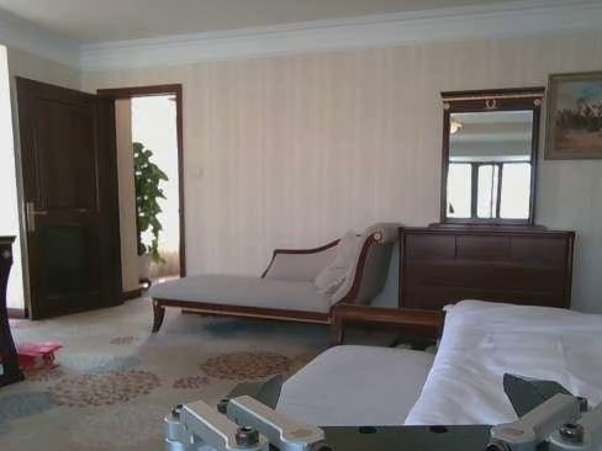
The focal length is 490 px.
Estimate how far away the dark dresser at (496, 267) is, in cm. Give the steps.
Real size ~ 113.0 cm
Edge pixels: (400, 267), (571, 267)
Apparent size = 571 - 400 = 171 px
Depth = focal length * real size / apparent size = 490 * 113.0 / 171 = 323.8 cm
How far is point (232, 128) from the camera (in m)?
4.22
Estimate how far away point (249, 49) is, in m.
4.10
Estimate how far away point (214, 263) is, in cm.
441.2
